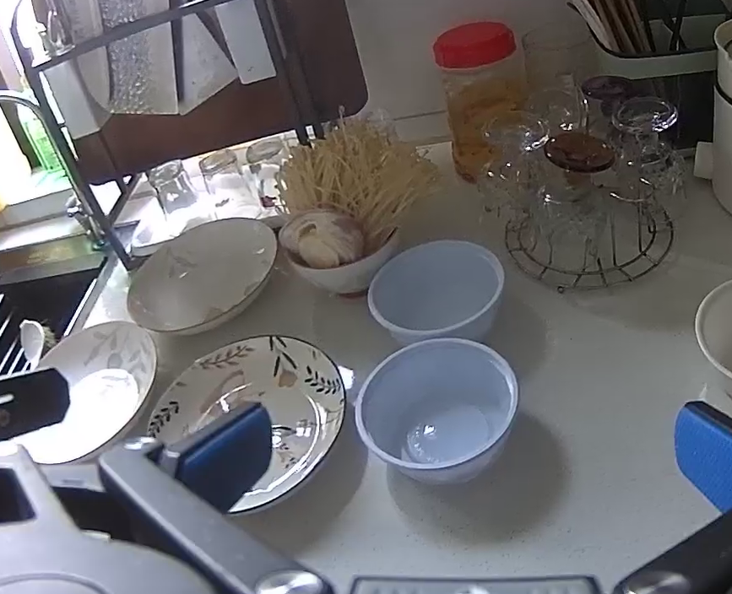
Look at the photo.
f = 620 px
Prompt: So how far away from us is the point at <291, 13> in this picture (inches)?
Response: 24.6 inches

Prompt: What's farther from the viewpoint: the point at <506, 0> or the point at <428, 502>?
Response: The point at <506, 0>

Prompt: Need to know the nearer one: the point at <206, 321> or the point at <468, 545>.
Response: The point at <468, 545>

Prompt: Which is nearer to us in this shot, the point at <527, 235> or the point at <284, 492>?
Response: The point at <284, 492>

